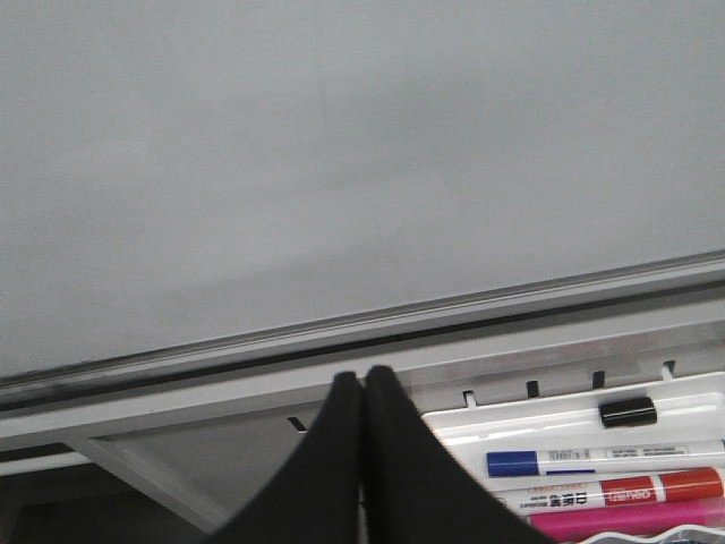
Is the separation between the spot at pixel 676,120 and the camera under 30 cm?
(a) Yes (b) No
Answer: (a)
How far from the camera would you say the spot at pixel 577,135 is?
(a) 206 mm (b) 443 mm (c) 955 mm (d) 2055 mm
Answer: (a)
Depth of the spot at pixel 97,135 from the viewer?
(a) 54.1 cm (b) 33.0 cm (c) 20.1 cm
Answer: (c)
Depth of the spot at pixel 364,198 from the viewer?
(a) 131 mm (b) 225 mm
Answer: (b)
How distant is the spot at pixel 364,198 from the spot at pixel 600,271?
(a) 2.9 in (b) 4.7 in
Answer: (b)
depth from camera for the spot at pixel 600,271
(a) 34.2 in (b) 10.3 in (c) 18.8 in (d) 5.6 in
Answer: (b)
